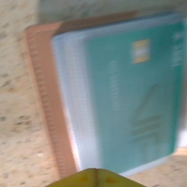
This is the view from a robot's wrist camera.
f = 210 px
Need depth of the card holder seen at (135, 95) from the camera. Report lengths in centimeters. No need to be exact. 11
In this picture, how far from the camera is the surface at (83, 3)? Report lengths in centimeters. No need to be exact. 10
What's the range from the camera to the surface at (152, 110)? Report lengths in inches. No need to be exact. 5
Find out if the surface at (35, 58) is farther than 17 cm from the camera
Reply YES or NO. NO
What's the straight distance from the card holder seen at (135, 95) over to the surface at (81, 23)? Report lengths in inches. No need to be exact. 2
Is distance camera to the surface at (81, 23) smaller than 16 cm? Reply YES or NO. YES
